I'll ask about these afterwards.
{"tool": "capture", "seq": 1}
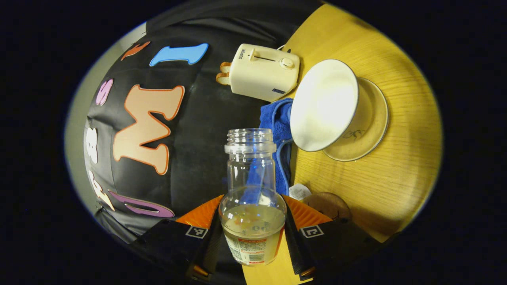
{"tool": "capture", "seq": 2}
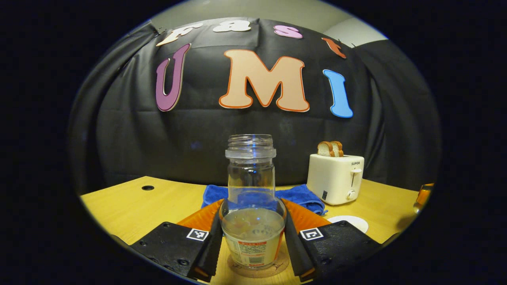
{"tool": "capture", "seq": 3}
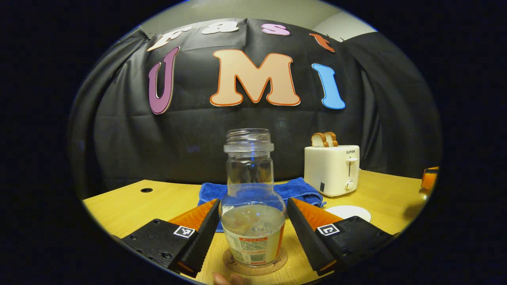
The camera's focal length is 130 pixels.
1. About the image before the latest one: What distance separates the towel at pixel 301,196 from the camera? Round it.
Approx. 12 inches.
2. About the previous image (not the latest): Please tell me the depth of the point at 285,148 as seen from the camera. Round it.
Approx. 20 inches.
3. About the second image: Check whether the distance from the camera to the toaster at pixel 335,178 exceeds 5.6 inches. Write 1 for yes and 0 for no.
1
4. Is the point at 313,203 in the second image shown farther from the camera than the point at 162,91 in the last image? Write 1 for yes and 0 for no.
0
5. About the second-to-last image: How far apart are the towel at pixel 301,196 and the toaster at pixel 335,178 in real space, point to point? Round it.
Approx. 5 inches.
